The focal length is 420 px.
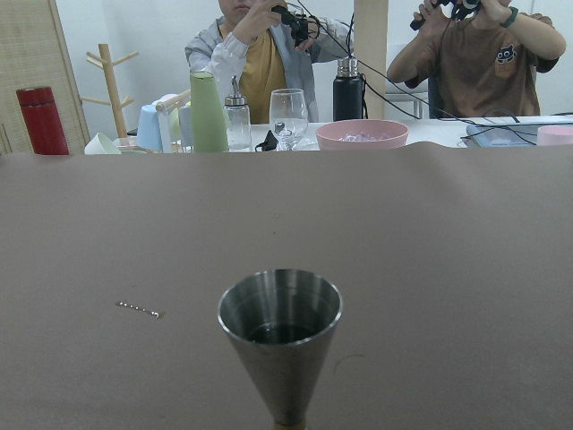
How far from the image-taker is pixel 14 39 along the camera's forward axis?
157.6 centimetres

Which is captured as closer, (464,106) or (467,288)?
(467,288)

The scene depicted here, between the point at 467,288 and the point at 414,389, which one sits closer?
the point at 414,389

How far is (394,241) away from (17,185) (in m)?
0.591

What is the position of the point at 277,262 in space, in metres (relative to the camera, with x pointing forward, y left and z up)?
(0.408, 0.010, -0.044)

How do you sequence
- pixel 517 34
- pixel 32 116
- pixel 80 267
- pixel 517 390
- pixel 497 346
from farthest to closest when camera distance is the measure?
1. pixel 517 34
2. pixel 32 116
3. pixel 80 267
4. pixel 497 346
5. pixel 517 390

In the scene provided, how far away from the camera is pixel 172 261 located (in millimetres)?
421

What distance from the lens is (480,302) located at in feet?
1.092

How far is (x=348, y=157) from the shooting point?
69.7cm

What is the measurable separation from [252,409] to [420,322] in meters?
0.142

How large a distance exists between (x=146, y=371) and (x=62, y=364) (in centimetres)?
6.5

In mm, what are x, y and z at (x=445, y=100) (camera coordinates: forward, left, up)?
(1736, -660, 487)

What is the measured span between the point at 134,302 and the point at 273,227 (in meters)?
0.175

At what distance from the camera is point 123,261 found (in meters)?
0.426

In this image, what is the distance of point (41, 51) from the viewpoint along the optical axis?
169.6cm

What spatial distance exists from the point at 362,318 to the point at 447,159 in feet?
1.378

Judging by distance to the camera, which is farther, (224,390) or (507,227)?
(507,227)

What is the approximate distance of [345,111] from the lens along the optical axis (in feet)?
3.317

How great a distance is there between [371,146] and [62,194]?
539mm

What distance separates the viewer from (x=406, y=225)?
0.463 meters

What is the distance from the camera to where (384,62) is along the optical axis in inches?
48.21

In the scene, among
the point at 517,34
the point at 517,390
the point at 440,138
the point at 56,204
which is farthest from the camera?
the point at 517,34

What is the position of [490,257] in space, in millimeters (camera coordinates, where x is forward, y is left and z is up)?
(391, -191, -38)
